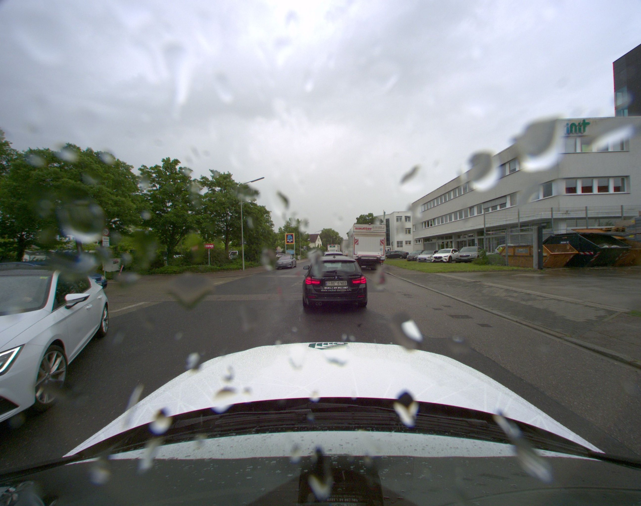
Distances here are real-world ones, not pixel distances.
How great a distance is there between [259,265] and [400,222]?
172 feet

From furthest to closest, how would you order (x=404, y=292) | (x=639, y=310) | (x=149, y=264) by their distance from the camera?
(x=149, y=264) > (x=404, y=292) > (x=639, y=310)

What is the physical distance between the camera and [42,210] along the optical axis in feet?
42.6

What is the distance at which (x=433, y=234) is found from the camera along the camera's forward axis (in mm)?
42154

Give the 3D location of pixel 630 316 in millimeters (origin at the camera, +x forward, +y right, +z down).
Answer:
(4991, 6351, 1342)

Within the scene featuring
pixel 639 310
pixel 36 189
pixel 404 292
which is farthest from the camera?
pixel 36 189

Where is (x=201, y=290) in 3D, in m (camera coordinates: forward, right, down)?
(10.80, -5.55, 1.72)

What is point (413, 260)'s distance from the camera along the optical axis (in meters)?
29.8

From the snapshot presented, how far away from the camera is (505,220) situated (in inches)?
985

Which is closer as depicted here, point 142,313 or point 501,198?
point 142,313

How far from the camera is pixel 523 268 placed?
13662 millimetres

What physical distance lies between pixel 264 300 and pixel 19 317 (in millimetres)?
5689

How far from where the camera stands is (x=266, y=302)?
749 centimetres

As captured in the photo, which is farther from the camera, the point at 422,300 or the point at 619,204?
the point at 619,204

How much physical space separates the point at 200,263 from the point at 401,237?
5949cm

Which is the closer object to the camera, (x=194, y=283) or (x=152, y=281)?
(x=194, y=283)

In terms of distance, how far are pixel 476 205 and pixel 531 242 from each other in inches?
867

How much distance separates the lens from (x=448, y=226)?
40.6 metres

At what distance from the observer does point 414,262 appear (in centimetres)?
2654

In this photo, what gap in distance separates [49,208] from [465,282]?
22.3 metres

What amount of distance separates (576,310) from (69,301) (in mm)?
9807

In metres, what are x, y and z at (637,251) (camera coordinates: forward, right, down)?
(13.89, 18.07, 0.01)

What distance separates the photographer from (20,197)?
12.7 m
